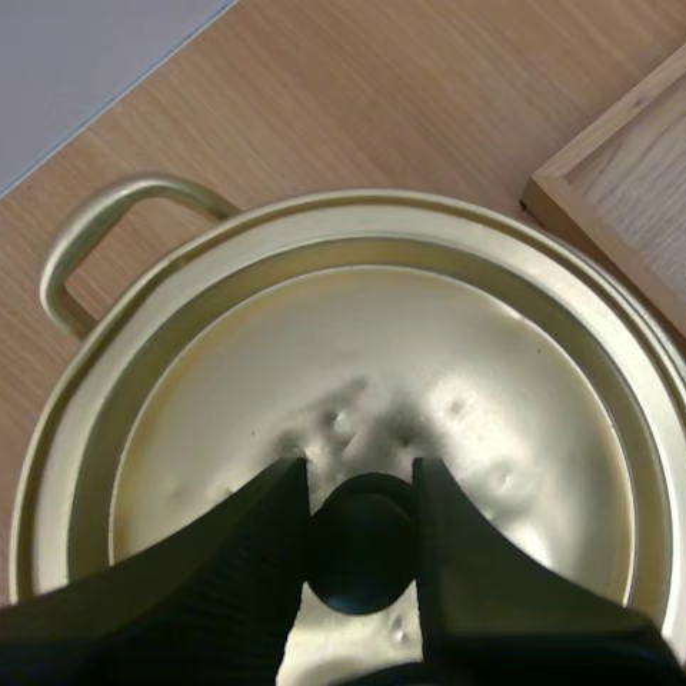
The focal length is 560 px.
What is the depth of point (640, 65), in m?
0.224
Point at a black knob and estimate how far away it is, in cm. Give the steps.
Position in the image: (362, 550)
Edges: (362, 475), (362, 615)
Size in the image = 615 - 475 = 140 px
Actual size ≈ 2.8 cm
Depth = focal length * actual size / size in the image = 560 * 2.8 / 140 = 11.2 cm
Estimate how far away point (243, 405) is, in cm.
14.4
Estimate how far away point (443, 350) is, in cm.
14.3
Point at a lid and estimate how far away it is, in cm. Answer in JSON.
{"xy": [423, 358], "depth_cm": 14.3}
